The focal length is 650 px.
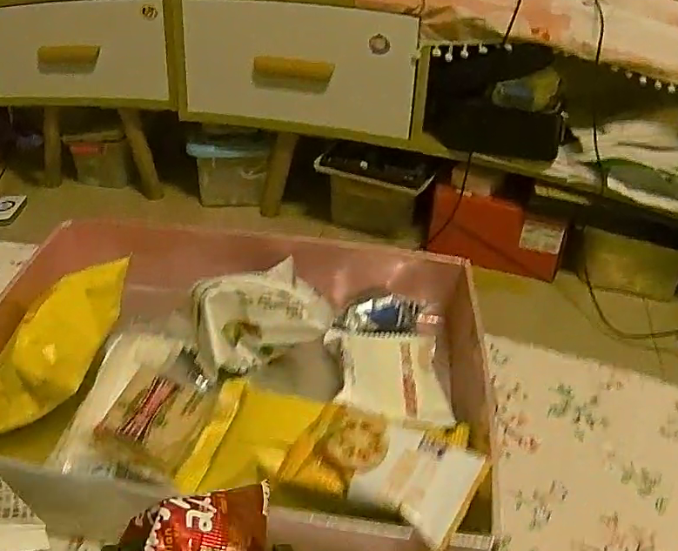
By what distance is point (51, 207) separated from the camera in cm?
114.8

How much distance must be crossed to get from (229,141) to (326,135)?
0.185 m

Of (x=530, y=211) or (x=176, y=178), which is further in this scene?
(x=176, y=178)

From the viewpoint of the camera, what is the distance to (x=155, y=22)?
3.175 ft

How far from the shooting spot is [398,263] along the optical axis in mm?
388

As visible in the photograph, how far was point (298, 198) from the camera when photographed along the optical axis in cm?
119.5

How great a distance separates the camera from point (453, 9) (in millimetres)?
877

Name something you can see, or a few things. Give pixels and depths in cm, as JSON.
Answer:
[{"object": "yellow bag", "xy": [53, 352], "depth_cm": 27.8}, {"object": "pink box", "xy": [463, 331], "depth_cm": 35.5}]

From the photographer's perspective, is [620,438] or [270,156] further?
[270,156]

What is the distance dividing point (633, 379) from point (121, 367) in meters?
0.311

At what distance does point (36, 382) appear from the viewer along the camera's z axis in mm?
260

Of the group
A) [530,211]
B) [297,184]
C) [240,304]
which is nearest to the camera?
[240,304]

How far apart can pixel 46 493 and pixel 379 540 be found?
13.3 cm

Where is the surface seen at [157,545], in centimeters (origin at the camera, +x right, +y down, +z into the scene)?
(-3.7, 5.6, 12.4)

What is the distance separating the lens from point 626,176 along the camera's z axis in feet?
3.041

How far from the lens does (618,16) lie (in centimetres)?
87.9

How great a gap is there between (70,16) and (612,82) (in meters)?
0.876

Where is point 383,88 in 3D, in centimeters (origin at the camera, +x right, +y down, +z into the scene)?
(7.6, -28.6, 96.5)
